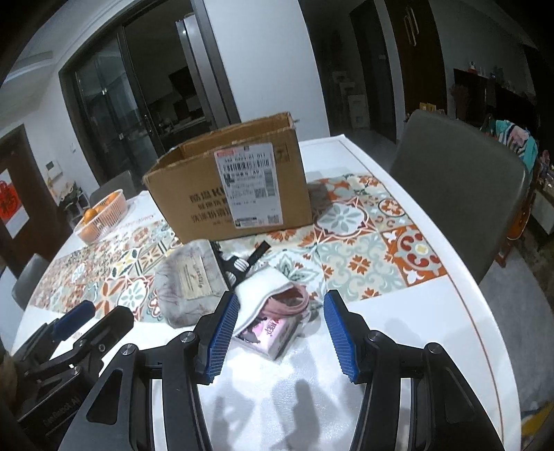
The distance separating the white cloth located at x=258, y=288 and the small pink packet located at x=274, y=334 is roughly two inches.
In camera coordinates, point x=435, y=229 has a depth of ten inches.
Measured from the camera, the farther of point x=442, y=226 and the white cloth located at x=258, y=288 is point x=442, y=226.
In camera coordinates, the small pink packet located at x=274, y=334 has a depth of seven inches.
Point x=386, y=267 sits nine inches from the camera.
